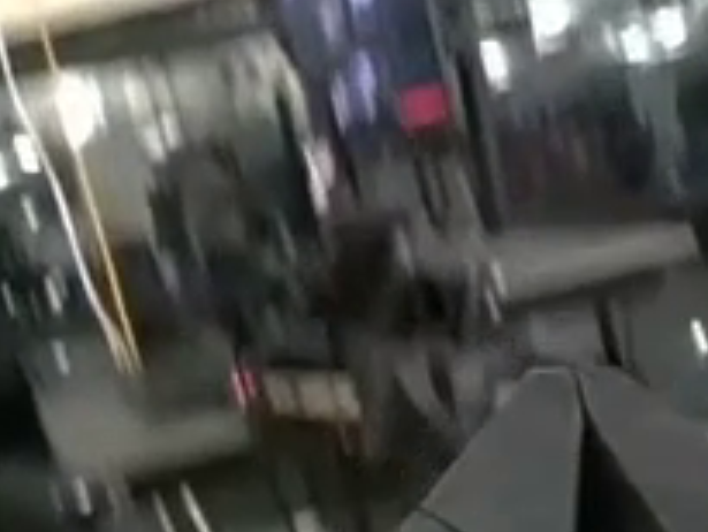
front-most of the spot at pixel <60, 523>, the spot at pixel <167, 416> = the spot at pixel <60, 523>
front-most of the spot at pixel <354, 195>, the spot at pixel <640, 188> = the spot at pixel <354, 195>
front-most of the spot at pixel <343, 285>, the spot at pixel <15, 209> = the spot at pixel <343, 285>
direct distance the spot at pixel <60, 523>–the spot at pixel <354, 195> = 30.3 centimetres
